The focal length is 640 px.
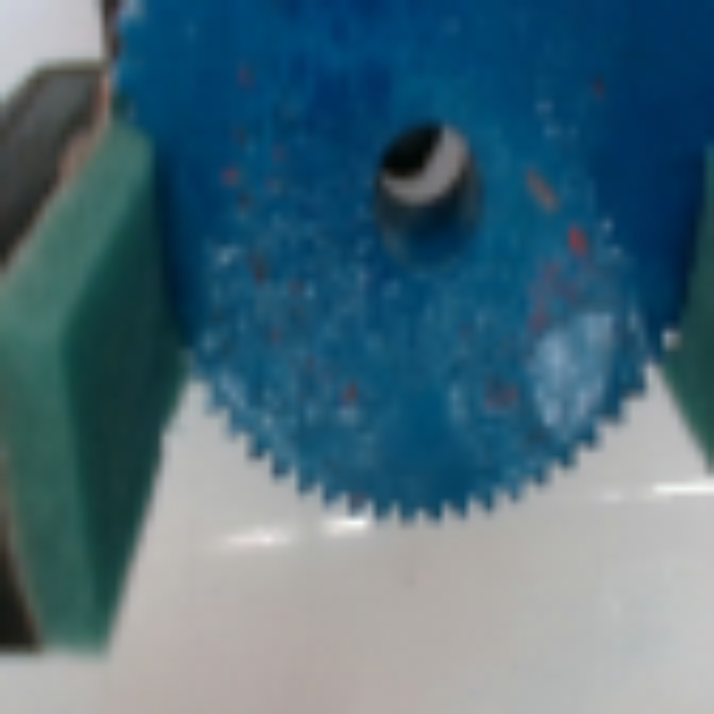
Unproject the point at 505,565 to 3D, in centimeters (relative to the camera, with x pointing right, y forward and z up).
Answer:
(7.9, 33.2, -11.2)

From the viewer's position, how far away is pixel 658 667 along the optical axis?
0.35m

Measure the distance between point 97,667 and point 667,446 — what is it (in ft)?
1.19

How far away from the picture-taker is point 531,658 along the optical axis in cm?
35.0

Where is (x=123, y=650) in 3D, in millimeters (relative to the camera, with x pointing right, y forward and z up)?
(-146, 356, -179)

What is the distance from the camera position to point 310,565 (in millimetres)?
334

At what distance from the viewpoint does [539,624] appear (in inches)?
13.52

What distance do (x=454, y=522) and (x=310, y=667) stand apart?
0.13 metres

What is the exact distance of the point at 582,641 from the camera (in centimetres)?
34.6

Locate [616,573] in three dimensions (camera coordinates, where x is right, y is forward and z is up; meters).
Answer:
(0.145, 0.335, -0.122)

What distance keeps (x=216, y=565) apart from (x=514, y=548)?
0.534 ft

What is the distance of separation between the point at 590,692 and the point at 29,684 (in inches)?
14.04

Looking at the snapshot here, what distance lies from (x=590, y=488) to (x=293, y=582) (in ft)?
0.55

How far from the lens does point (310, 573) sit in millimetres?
336

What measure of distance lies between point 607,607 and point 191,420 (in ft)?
0.84

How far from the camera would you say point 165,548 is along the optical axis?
33.4cm

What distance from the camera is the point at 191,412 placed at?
1.022ft

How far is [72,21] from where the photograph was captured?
0.860 ft
